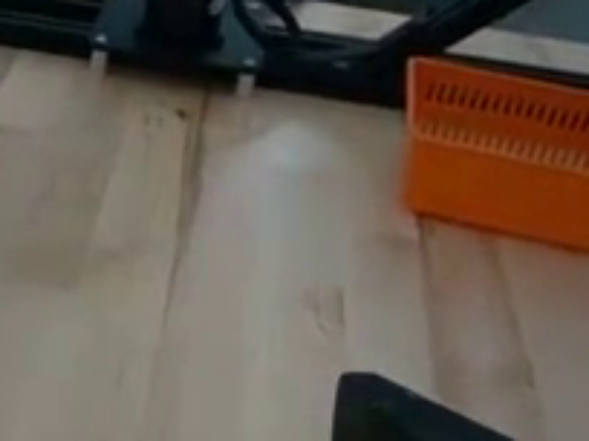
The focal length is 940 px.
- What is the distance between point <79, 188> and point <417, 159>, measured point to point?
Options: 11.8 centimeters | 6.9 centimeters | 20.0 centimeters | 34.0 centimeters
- 20.0 centimeters
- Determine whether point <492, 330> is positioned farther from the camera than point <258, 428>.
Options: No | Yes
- Yes
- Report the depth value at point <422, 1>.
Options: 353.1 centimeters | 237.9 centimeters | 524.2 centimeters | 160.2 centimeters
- 237.9 centimeters
